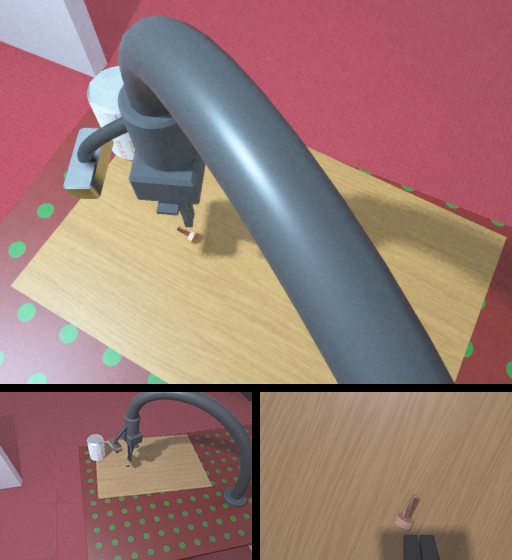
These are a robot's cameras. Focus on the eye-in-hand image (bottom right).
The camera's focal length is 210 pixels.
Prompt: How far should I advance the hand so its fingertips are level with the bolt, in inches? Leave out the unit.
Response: 1.1

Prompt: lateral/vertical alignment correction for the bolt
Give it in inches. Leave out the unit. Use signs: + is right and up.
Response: (-0.3, 0.1)

